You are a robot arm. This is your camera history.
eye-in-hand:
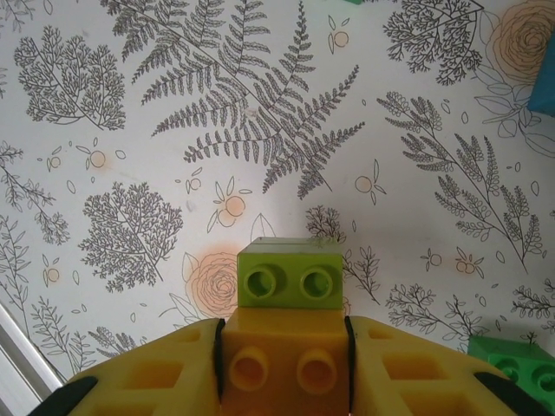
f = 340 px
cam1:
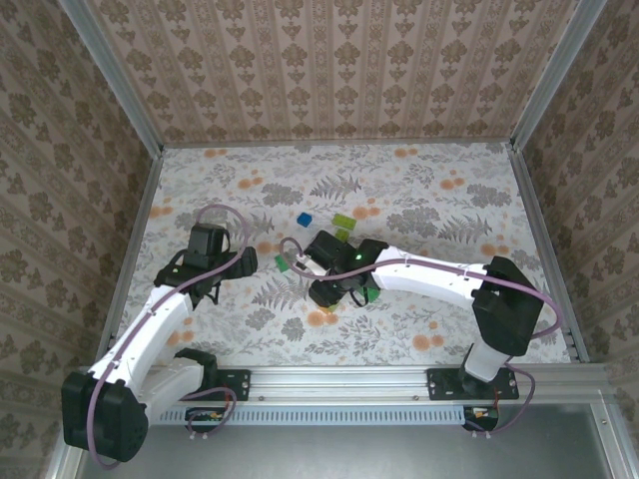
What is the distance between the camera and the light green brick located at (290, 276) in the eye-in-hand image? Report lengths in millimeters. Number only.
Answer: 97
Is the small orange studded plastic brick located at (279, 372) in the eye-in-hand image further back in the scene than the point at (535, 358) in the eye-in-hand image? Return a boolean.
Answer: False
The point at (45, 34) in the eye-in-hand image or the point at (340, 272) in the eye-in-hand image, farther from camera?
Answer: point at (45, 34) in the eye-in-hand image
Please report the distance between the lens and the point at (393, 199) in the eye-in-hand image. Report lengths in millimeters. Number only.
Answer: 169
